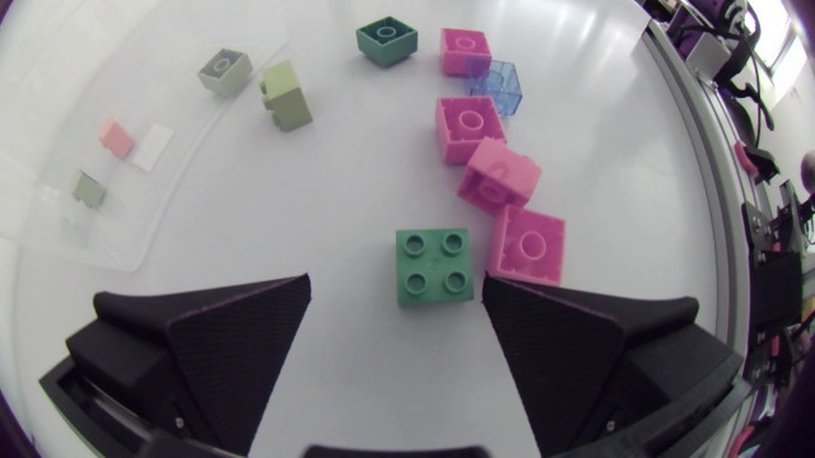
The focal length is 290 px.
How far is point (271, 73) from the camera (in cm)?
14.9
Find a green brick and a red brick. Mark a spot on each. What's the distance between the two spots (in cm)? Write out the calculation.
Green brick: pixel (436, 263), depth ≈ 11.6 cm
Red brick: pixel (526, 244), depth ≈ 12.2 cm
Offset across the image ≈ 4.4 cm
Depth offset = 12.2 − 11.6 = 0.6 cm
Total distance = √(offset across the image² + depth offset²) = √(4.4² + 0.6²) = 4.4 cm
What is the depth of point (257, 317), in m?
0.066
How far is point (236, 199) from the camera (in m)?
0.152
